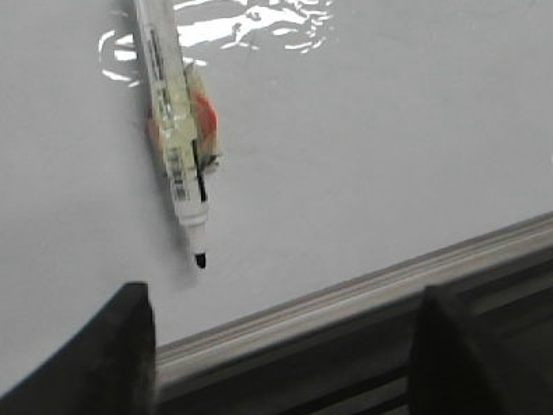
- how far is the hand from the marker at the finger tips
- around 17.7 centimetres
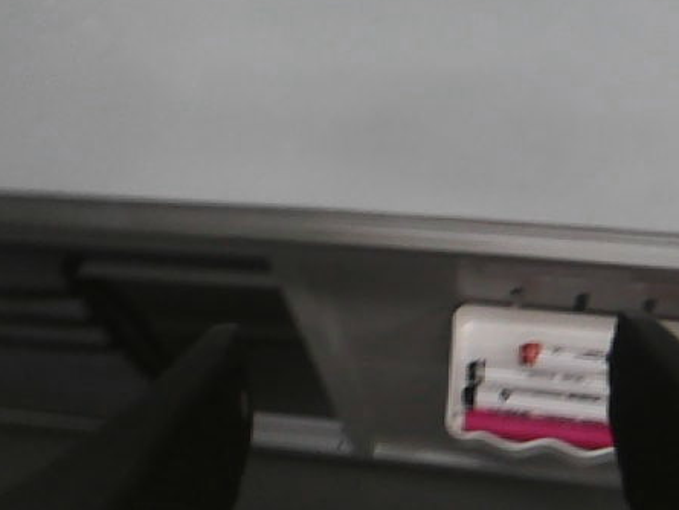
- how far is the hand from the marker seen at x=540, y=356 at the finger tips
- around 36.2 centimetres
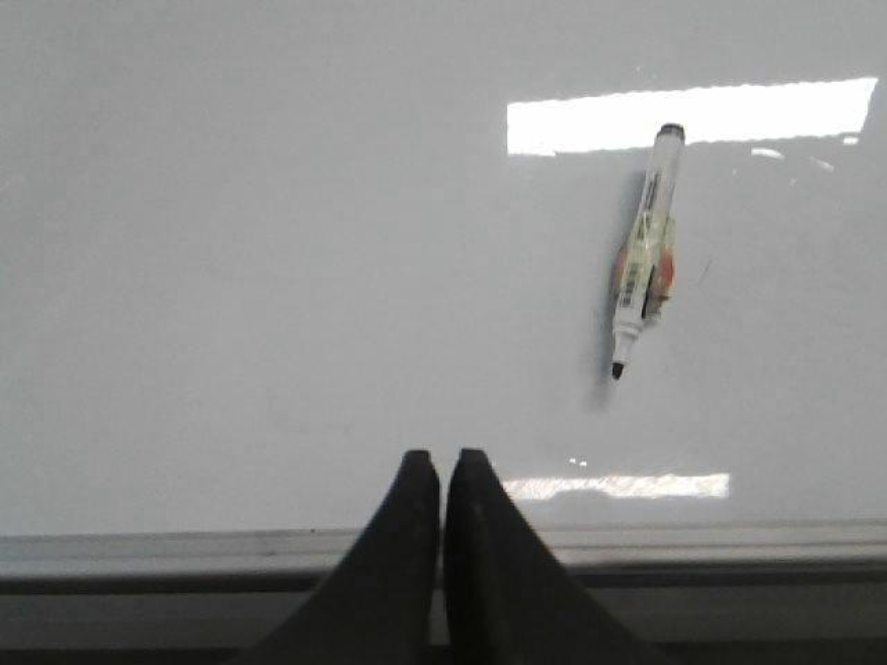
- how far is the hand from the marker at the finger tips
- around 24.8 centimetres
